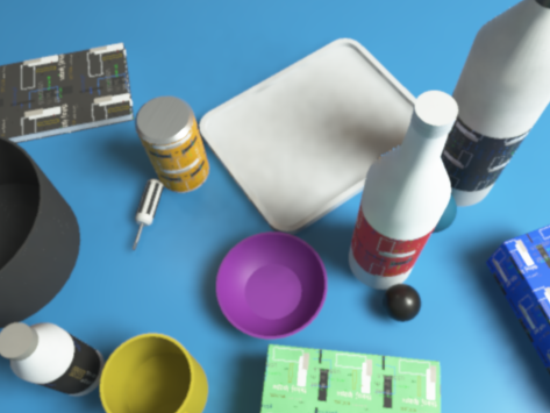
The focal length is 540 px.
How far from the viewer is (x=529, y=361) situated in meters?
0.59

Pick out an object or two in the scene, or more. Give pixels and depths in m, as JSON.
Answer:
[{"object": "bowl", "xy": [271, 285], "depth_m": 0.635}, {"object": "bottle", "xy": [508, 84], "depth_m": 0.468}, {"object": "can", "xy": [172, 143], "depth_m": 0.595}]

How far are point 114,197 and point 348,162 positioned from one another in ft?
1.00

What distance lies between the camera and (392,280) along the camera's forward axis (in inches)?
23.80

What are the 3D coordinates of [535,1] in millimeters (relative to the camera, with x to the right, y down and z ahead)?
(209, -164, 427)

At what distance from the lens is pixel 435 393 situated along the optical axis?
0.52 meters

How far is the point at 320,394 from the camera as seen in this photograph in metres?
0.53

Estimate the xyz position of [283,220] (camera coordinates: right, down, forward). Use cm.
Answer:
(1.1, 1.7, 67.2)

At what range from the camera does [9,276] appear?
0.55m

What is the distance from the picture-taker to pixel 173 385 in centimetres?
59.0

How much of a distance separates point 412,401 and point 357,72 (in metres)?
0.46

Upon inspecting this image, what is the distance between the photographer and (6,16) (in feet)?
2.79

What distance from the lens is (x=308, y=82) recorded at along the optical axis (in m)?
0.77

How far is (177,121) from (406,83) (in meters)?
0.35
